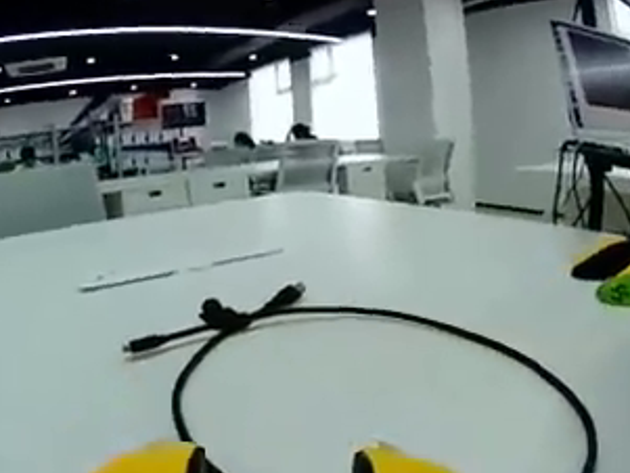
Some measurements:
more distant of the spot at (254,124) / the spot at (158,15):
the spot at (254,124)
the spot at (400,256) depth (from camera):
588 millimetres
the spot at (222,394) camera depth:
275 millimetres
line length the spot at (400,256) to the spot at (158,15):
5441 millimetres
distance camera to the spot at (178,128):
5269 millimetres
3D distance between the spot at (222,394) and the spot at (231,206):
880 millimetres
the spot at (264,457) or the spot at (231,206) in front:
the spot at (264,457)
